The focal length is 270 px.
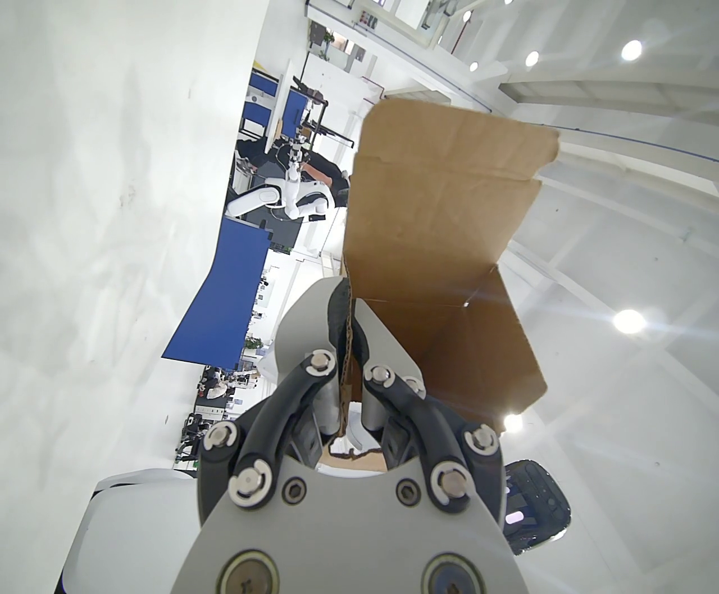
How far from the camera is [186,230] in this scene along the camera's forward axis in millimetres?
376

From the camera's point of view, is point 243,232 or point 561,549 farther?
point 561,549

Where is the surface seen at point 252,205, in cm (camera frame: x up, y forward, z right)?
(93.0, 249.2, -91.2)

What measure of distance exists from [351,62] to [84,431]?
335.58 inches

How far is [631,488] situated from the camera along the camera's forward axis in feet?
11.181

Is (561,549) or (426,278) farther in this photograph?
(561,549)

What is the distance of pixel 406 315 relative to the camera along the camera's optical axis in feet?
0.668

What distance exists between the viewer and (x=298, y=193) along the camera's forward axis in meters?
2.374

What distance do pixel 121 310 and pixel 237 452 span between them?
9.97 inches

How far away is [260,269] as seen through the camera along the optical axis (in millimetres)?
1082

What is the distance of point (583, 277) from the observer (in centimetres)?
439.6

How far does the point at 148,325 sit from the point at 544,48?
7699mm

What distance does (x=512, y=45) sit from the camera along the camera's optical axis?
527.5cm

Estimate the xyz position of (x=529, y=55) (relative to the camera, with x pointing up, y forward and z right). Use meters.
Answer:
(4.932, 4.873, 3.555)

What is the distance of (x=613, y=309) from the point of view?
397.8 cm

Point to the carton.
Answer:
(438, 225)

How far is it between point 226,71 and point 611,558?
6.593 meters

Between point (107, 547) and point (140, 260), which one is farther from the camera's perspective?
point (107, 547)
